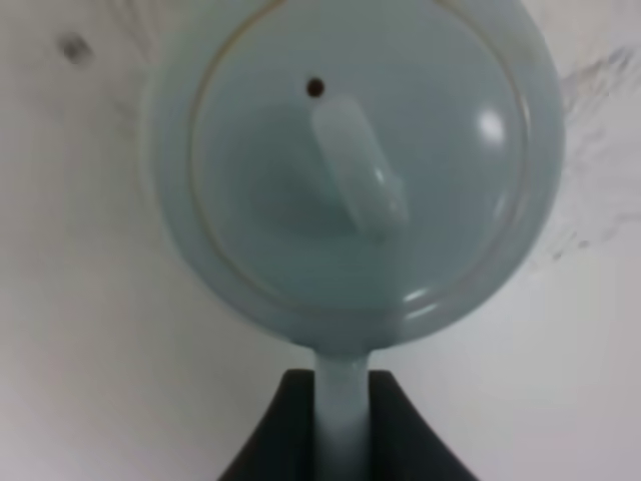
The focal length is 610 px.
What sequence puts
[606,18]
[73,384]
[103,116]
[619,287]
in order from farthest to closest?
[73,384], [619,287], [103,116], [606,18]

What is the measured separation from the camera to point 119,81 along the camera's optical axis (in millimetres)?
193

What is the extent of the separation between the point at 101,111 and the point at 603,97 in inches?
6.24

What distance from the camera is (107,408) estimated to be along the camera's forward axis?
26.1 centimetres

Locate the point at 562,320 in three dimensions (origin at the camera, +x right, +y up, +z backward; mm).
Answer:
(89, -28, -231)

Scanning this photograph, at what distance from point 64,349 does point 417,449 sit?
196 mm

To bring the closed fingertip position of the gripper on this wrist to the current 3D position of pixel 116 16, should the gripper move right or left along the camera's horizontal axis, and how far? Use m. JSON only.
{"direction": "left", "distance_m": 0.066}

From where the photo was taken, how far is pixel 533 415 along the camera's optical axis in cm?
25.4

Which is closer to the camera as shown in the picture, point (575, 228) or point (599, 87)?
point (599, 87)

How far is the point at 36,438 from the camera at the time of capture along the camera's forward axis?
27.0 cm

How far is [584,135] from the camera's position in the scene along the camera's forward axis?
7.72 inches

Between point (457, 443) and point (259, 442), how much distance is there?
0.628 feet

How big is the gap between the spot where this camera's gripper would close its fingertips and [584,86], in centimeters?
12.7

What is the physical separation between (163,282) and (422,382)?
0.361 feet

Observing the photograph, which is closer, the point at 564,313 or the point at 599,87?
the point at 599,87

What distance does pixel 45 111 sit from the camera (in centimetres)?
19.9

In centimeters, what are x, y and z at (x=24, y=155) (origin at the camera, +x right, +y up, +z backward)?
(-10.2, 3.0, -20.7)

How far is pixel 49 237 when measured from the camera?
0.22 meters

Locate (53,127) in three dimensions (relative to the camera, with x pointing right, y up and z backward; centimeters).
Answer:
(-8.9, 3.9, -20.1)

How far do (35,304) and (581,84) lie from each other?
8.24 inches

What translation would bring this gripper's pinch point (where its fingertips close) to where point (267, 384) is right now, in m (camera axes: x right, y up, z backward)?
(-0.028, -0.027, -0.128)

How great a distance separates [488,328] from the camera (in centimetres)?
23.4

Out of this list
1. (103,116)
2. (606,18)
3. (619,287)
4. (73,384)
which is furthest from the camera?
(73,384)

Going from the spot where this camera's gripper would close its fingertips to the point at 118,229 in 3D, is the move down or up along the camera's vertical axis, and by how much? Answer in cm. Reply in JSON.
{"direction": "up", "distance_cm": 3.6}

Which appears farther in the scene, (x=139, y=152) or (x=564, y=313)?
(x=564, y=313)

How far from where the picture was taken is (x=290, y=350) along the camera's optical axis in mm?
243
